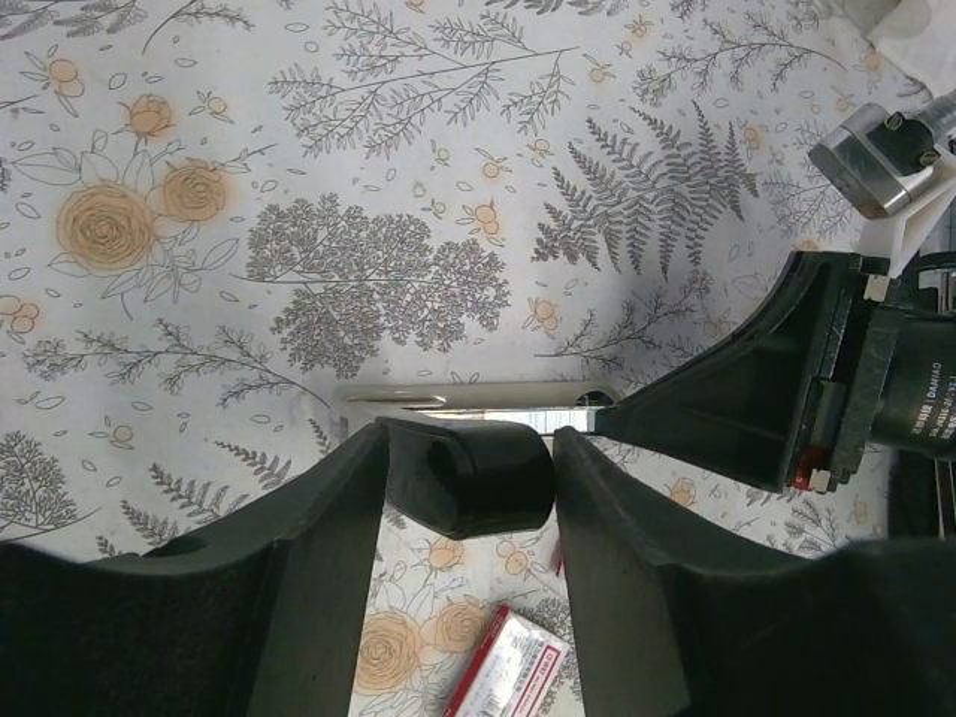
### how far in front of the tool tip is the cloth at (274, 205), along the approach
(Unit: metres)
0.157 m

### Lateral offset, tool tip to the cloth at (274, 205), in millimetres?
left 96 mm

